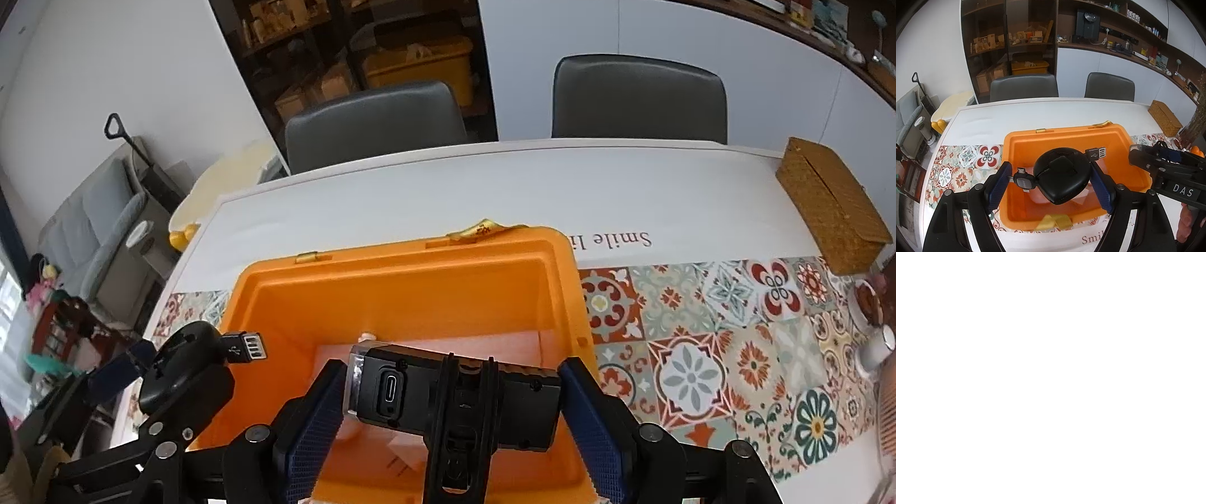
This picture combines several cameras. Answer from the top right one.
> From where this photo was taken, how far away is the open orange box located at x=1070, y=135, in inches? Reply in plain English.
Seen from the camera, the open orange box located at x=1070, y=135 lies at a depth of 10.5in.
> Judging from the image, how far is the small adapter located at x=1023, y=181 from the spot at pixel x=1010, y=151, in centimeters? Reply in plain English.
The straight-line distance between the small adapter located at x=1023, y=181 and the spot at pixel x=1010, y=151 is 14.1cm.
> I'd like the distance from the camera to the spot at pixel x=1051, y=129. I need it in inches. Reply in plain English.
From the viewpoint of this photo, the spot at pixel x=1051, y=129 is 10.2in away.
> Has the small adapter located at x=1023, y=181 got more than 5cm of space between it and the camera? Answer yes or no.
Yes
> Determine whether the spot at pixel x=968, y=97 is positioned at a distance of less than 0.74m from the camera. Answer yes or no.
No
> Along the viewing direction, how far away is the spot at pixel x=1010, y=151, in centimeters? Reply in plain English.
The camera is separated from the spot at pixel x=1010, y=151 by 22.9cm.
